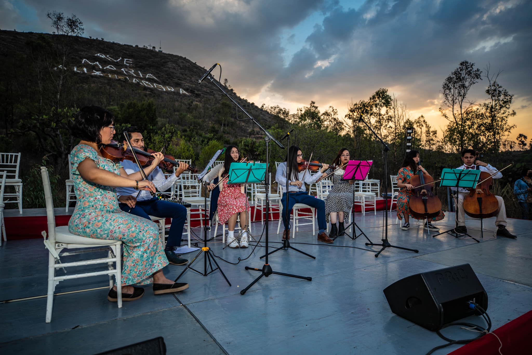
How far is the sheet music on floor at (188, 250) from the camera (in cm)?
367.8
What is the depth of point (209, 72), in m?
2.455
